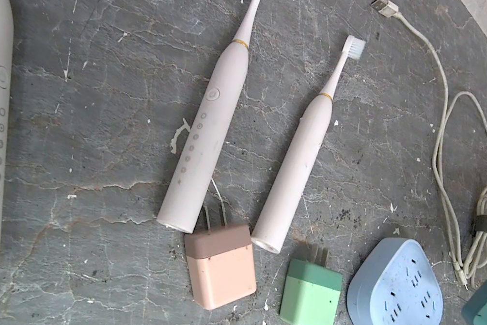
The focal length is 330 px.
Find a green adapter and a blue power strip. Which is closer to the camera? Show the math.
Green adapter: at (314, 284), depth: about 25.0 cm
Blue power strip: at (395, 294), depth: about 29.3 cm
Compare the depths: 25.0 < 29.3
Closer to the camera: green adapter
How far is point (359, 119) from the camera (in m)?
0.333
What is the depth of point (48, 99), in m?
0.191
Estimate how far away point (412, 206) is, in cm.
37.0
